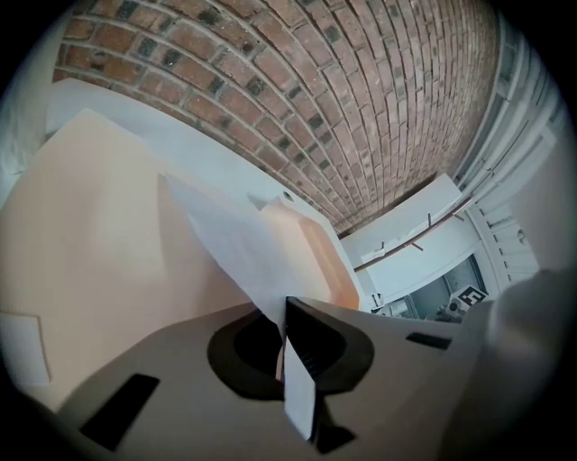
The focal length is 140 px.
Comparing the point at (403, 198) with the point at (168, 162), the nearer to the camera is the point at (168, 162).
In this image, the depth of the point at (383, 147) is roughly nineteen inches.
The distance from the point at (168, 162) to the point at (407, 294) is one hundred eleven inches.
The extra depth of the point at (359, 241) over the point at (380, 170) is twenty-two inches.
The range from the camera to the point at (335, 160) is twenty inches.
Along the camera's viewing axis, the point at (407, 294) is sixty-four inches out.
